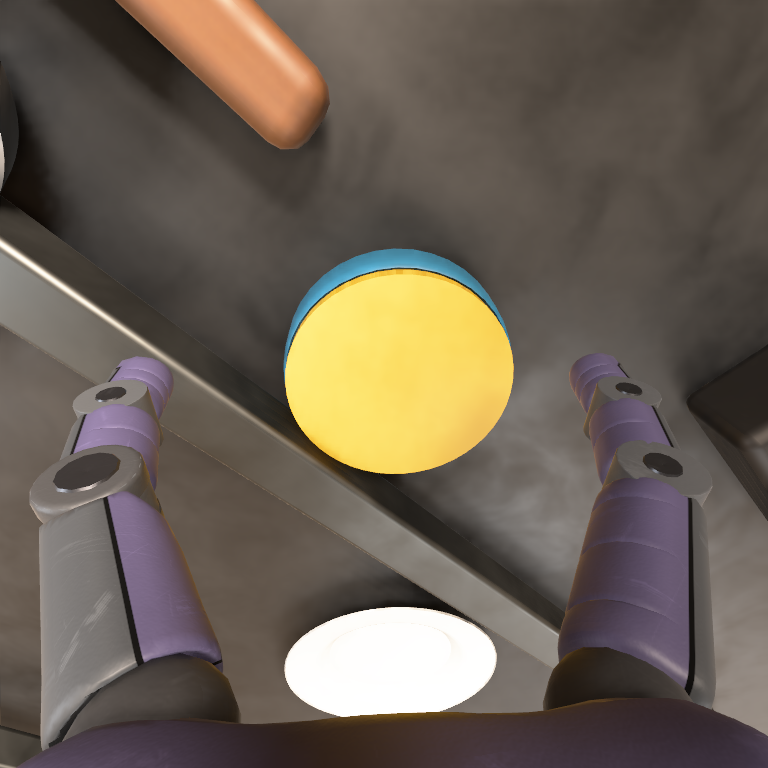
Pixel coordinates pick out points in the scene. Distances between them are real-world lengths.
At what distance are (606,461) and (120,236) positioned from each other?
0.211 meters

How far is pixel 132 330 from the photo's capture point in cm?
16.5

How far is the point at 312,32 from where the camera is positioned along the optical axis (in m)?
0.152

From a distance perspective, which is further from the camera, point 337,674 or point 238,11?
point 337,674

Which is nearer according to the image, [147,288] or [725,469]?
[147,288]

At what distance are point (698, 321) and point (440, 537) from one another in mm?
186

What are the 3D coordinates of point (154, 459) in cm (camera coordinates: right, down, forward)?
(-5.4, 1.8, 9.6)

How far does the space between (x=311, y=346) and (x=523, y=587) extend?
0.772 ft

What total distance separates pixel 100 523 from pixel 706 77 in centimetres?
25.0

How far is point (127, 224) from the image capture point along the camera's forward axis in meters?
0.181

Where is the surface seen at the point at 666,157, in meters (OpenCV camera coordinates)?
(0.123, -0.099, 0.178)

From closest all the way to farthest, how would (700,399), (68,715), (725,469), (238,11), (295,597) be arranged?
(68,715), (238,11), (700,399), (725,469), (295,597)

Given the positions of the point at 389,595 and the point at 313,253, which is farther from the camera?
the point at 389,595

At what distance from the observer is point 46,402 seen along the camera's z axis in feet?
0.736

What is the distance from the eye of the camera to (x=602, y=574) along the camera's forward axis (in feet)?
0.213

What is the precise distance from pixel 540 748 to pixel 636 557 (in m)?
0.038

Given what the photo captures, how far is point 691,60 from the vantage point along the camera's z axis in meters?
0.161

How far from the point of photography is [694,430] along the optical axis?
254mm

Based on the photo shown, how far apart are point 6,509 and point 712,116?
1.432 ft

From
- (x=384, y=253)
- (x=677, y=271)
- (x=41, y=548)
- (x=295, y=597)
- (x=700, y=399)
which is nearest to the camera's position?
(x=41, y=548)

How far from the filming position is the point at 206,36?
0.420 feet

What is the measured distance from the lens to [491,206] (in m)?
0.184

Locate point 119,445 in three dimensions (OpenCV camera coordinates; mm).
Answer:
(-57, 13, 88)
